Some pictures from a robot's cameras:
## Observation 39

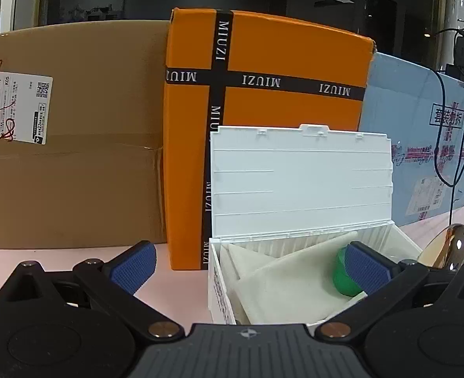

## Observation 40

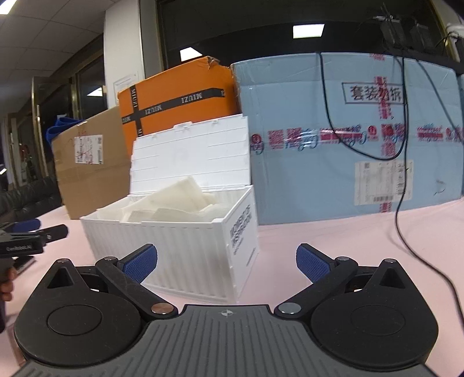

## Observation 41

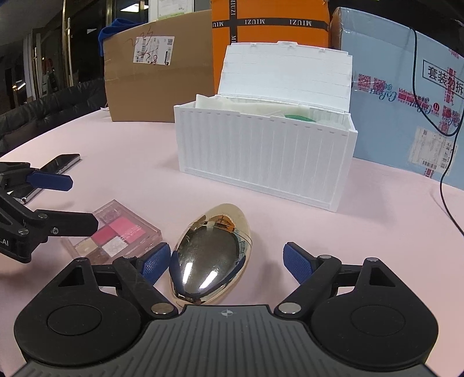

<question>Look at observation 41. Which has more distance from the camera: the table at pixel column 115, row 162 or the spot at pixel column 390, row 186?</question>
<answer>table at pixel column 115, row 162</answer>
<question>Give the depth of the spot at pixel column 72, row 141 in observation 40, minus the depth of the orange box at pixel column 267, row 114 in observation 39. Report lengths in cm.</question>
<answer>23.0</answer>
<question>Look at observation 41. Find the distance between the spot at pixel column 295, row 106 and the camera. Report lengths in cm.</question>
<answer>27.6</answer>
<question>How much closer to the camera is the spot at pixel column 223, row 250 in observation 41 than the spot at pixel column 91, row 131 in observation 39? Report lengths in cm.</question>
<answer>16.6</answer>
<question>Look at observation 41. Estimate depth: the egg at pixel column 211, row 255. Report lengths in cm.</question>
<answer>12.7</answer>
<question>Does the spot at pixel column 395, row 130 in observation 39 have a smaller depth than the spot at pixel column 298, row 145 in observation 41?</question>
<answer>No.</answer>
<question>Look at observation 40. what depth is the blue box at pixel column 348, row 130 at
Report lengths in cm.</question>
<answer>29.7</answer>
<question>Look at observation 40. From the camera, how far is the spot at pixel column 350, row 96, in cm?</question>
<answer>28.1</answer>
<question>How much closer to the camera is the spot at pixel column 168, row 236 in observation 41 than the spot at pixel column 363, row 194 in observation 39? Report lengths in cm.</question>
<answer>9.9</answer>
